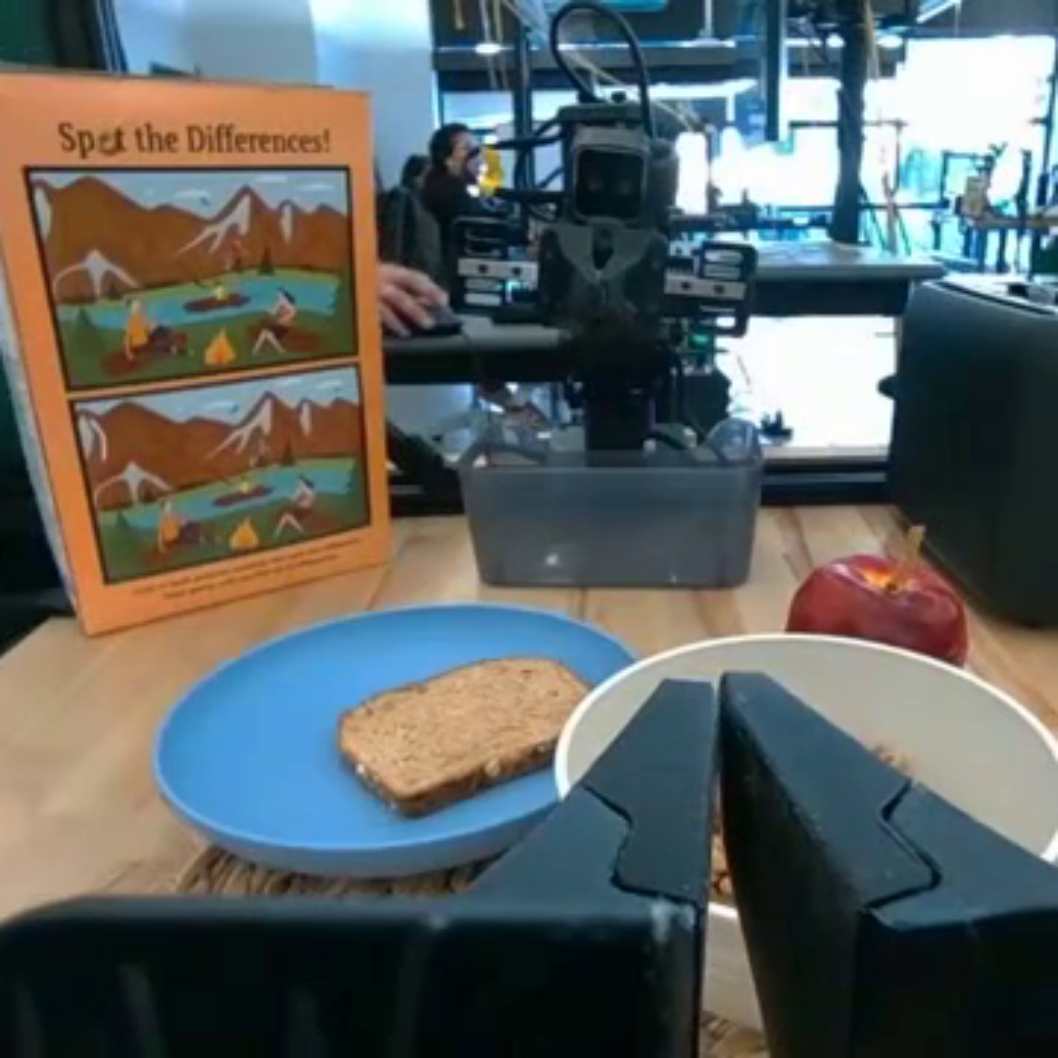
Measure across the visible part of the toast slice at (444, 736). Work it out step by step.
True span ≈ 10.5 cm
Edges: (357, 772), (580, 681)
Apparent span = √((580 − 357)² + (772 − 681)²) = 241 px
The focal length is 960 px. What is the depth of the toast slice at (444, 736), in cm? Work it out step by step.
Distance = focal length × true span / apparent span = 960 × 10.5 / 241 = 41.8 cm
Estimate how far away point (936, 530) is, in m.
0.635
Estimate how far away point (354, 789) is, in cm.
38.3
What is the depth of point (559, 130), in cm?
60.1
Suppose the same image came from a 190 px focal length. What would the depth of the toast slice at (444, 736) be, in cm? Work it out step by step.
Distance = focal length × true span / apparent span = 190 × 10.5 / 241 = 8.3 cm
